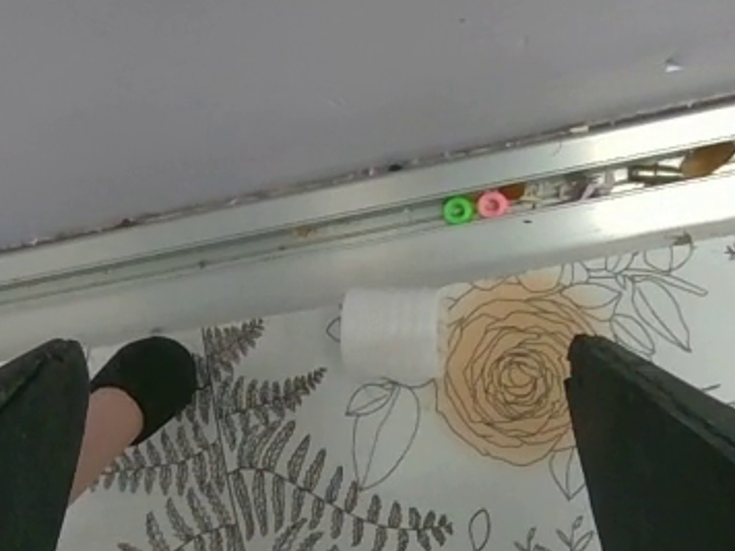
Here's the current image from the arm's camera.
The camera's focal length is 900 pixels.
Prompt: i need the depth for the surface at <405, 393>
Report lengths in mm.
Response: 207 millimetres

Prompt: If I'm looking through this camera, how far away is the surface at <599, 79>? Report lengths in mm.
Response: 215 millimetres

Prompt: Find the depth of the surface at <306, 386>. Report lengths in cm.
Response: 21.1 centimetres

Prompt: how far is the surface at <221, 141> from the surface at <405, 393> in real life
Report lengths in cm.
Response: 7.5 centimetres

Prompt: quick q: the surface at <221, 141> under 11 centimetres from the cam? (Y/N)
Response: N

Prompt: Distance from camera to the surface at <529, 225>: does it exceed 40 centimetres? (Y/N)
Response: N

